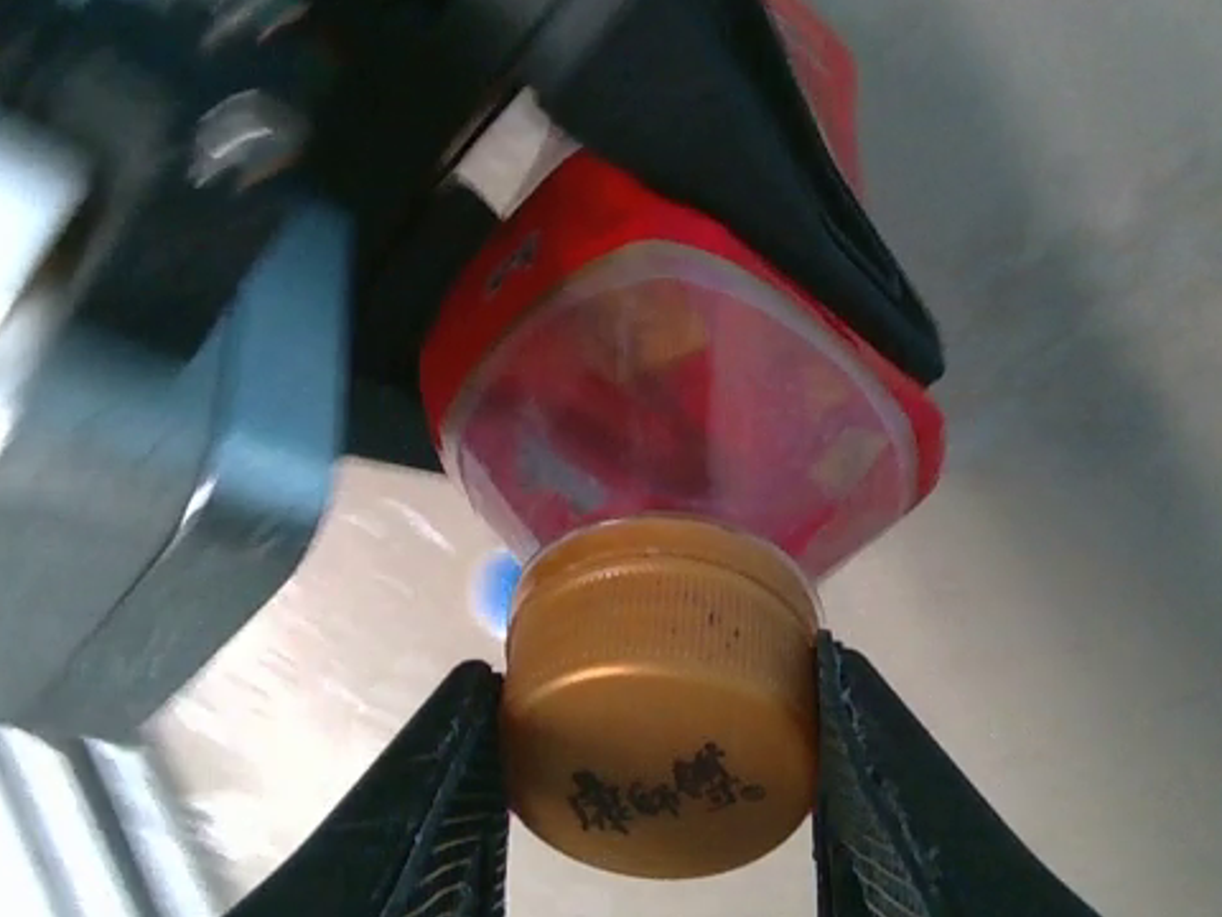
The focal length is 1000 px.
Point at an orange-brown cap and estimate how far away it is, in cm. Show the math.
Pixel: (658, 689)
Edge pixels: (657, 877), (663, 515)
Span in pixels = √((663 − 657)² + (877 − 515)²) = 362 px
Real span ≈ 3.2 cm
Distance = focal length × real span / span in pixels = 1000 × 3.2 / 362 = 8.8 cm
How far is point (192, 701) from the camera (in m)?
0.294
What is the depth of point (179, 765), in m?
0.291
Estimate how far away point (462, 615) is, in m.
0.298
